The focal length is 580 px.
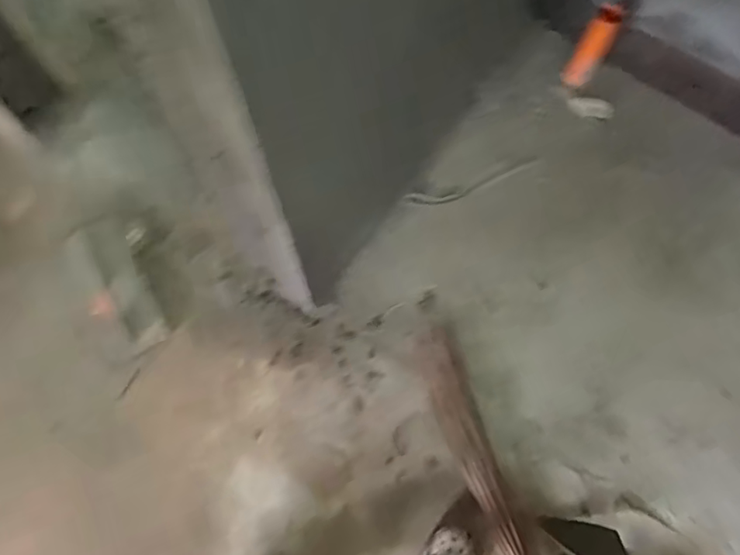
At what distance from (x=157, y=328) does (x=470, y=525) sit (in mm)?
835

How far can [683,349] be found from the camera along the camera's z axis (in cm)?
142.5

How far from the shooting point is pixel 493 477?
1.28 meters

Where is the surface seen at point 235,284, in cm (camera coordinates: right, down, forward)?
(-31.5, 1.8, 140.6)

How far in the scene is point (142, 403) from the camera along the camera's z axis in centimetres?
135.0

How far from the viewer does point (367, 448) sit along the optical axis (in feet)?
4.38

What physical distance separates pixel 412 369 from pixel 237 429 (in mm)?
419

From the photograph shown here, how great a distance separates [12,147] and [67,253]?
0.973ft

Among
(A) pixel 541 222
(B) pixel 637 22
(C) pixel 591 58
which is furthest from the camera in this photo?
(B) pixel 637 22

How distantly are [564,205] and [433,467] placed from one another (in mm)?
752

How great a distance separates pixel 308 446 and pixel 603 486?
0.68m

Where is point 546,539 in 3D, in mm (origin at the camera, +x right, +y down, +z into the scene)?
(389, 577, 1251)

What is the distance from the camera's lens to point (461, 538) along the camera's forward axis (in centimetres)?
120.1

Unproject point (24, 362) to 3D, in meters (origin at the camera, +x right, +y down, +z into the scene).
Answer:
(-0.800, 0.198, 1.426)

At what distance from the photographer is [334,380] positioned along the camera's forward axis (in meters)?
1.38

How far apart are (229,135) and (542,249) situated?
1.13 meters

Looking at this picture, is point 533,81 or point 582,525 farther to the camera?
point 533,81

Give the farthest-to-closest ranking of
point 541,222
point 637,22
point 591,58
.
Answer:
point 637,22 → point 541,222 → point 591,58

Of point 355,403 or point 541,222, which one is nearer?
point 355,403

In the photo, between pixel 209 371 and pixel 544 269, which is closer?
pixel 209 371

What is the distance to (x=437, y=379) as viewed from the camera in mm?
1329

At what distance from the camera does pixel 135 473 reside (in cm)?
131.9

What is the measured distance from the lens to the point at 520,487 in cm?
128.0
